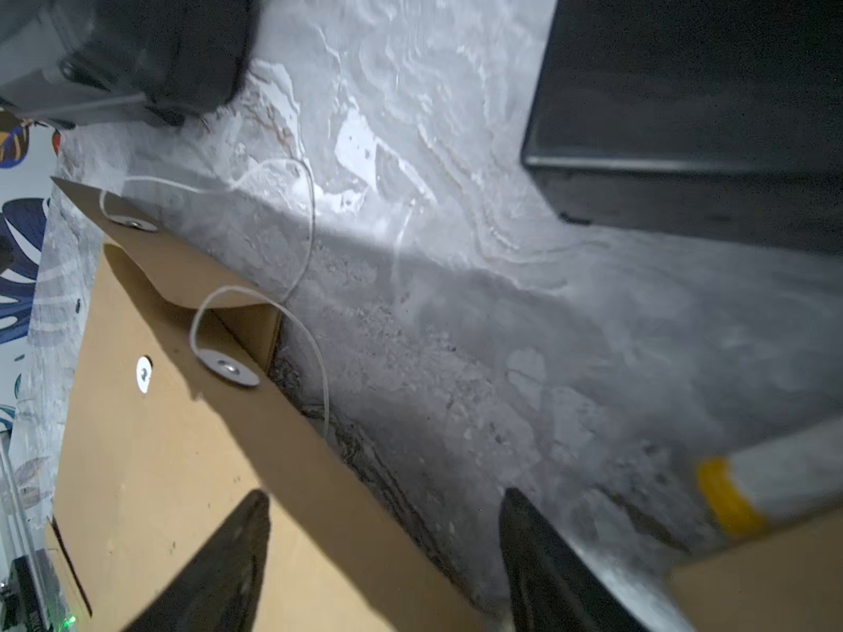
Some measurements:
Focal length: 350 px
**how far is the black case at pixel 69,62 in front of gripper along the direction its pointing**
approx. 14.5 cm

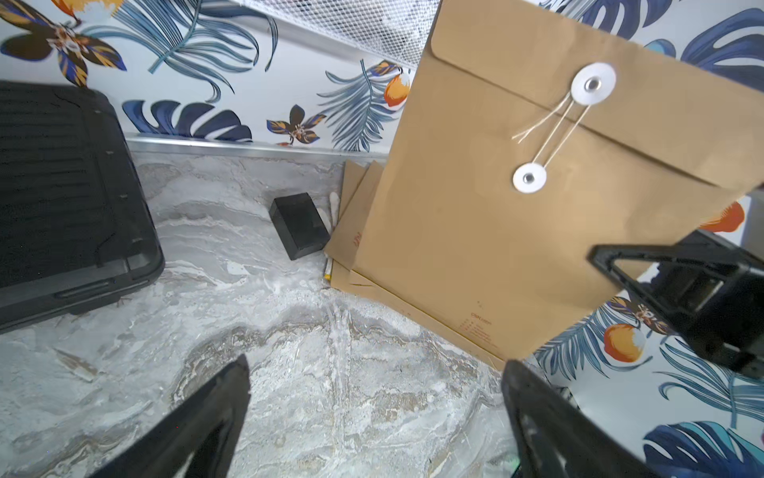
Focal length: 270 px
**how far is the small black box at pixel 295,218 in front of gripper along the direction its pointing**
approx. 37.0 cm

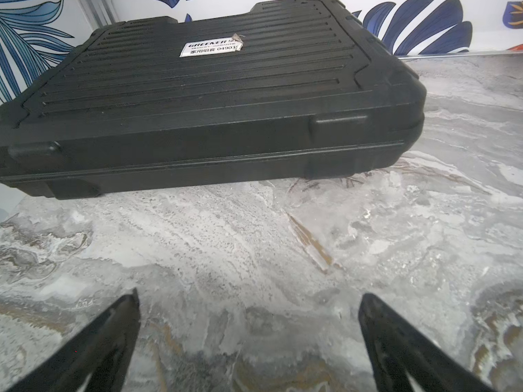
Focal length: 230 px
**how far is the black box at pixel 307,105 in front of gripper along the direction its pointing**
approx. 9.6 cm

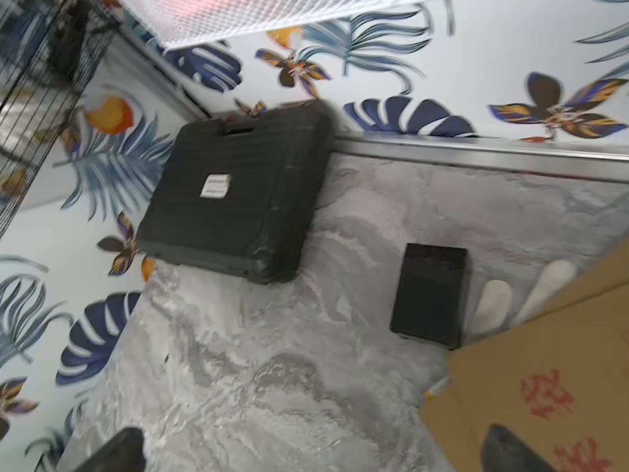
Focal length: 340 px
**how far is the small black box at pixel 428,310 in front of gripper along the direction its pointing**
approx. 25.3 cm

